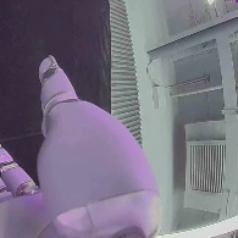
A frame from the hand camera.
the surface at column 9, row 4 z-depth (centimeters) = 61.2
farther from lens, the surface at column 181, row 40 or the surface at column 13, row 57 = surface at column 181, row 40
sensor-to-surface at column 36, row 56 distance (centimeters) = 76.5
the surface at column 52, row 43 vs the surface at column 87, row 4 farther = surface at column 87, row 4
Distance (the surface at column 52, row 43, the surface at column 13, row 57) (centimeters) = 25.3
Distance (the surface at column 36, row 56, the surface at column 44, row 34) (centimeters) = 12.3
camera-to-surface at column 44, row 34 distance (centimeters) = 79.8
